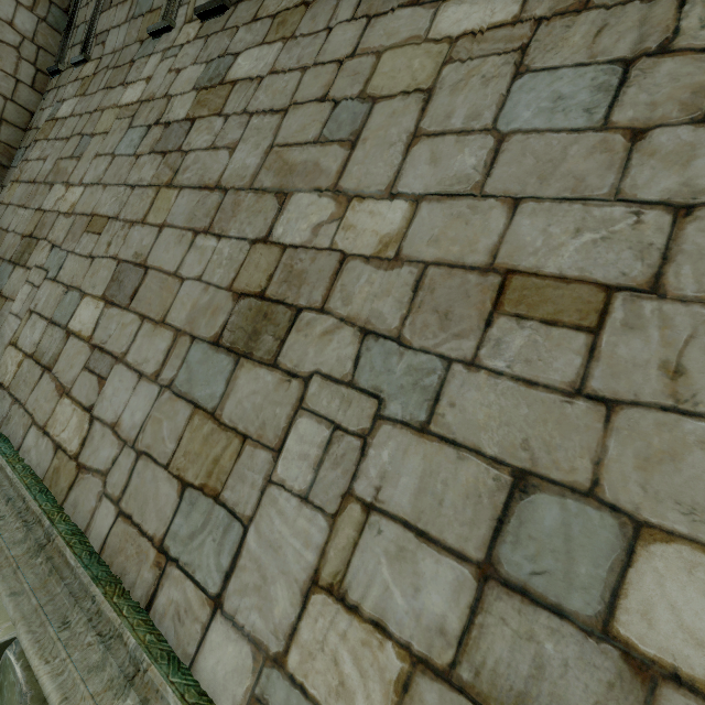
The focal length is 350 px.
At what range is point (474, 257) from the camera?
1.54 meters

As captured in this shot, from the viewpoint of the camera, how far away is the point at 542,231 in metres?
1.44

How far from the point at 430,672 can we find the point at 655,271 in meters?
1.57

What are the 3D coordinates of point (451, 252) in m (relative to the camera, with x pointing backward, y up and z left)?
(-1.59, 0.45, -0.45)

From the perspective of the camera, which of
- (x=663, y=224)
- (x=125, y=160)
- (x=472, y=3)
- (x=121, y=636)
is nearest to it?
(x=663, y=224)

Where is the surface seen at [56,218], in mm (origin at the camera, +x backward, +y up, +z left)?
(-3887, 1476, 3261)

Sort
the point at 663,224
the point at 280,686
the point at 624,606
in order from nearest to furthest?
the point at 624,606, the point at 663,224, the point at 280,686

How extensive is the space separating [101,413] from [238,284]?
1334mm

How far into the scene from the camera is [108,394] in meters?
2.45

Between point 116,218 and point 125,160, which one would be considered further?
point 125,160

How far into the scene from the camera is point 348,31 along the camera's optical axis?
2477 mm

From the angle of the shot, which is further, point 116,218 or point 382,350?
point 116,218

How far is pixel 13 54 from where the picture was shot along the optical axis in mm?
5613

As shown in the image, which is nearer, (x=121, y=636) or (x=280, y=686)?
(x=280, y=686)

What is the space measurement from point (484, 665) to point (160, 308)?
2.59 meters

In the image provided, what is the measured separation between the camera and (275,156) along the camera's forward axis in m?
2.42

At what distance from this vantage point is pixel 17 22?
5.55 m

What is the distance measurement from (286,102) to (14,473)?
3293 mm

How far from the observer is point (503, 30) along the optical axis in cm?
185

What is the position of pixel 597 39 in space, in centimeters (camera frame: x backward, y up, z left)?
(-160, 143, -111)

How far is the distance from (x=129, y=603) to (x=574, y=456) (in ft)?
7.10

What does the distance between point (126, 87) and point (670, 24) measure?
5.17 m

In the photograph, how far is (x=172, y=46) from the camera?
12.7 feet
